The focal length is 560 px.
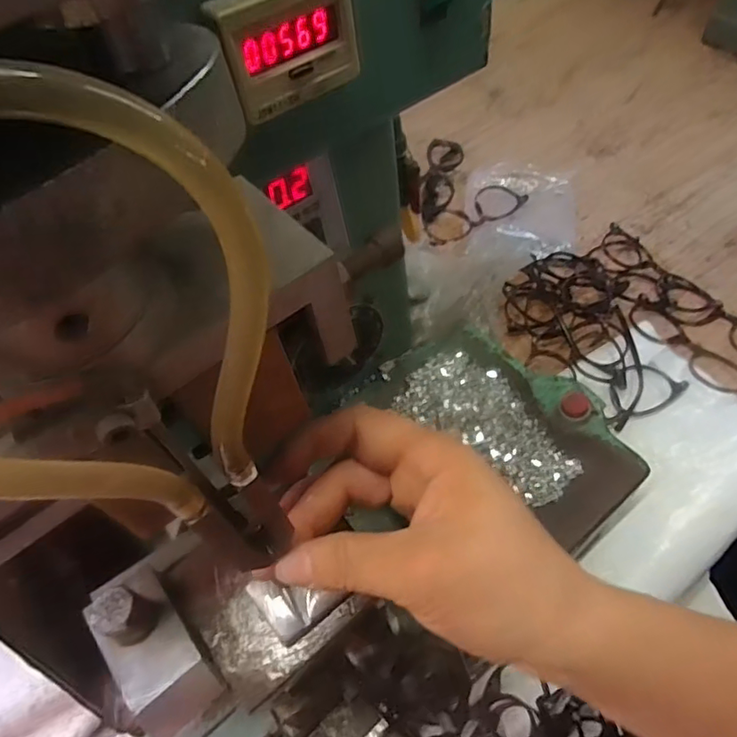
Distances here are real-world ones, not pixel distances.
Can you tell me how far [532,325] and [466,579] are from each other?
42.2 cm

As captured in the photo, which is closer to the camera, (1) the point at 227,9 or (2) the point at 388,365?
(1) the point at 227,9

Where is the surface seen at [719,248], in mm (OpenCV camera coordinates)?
(443, -151, 683)

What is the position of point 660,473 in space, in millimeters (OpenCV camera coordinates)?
(249, 90, 465)

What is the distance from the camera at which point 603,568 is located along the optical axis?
0.462 metres

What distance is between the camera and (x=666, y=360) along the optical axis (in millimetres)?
551

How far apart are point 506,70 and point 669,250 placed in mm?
476

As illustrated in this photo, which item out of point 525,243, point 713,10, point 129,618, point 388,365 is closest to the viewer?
point 129,618

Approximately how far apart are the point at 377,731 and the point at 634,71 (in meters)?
1.022

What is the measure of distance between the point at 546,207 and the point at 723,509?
430mm

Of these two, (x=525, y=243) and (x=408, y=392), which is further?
(x=525, y=243)

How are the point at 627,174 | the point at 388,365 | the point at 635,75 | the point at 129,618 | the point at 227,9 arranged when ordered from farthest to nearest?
1. the point at 635,75
2. the point at 627,174
3. the point at 388,365
4. the point at 129,618
5. the point at 227,9

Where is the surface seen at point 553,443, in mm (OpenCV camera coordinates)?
(141, 58, 421)

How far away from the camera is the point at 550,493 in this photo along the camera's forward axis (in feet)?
1.305

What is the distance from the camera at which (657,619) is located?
215mm

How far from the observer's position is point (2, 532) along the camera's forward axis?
16.6 centimetres

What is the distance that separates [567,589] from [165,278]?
0.175 metres

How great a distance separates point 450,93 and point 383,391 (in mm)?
647

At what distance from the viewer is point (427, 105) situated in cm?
87.4

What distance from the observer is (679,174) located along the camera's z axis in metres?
0.753

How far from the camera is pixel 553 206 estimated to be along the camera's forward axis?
727 mm

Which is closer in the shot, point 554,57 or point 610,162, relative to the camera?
point 610,162

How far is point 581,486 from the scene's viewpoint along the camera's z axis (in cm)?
40.9
